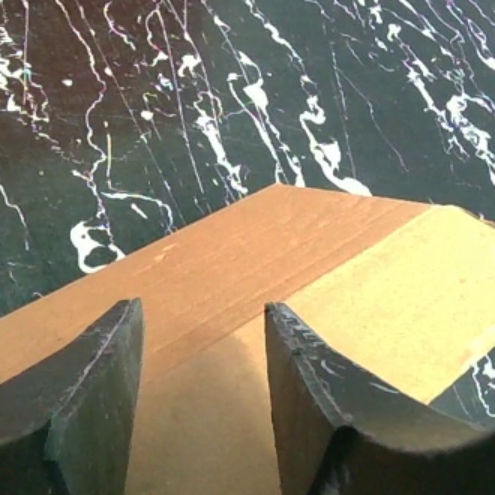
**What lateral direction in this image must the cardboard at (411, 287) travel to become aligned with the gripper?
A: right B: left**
B

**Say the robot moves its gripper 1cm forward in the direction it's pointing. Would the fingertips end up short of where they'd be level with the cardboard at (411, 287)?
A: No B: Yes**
B

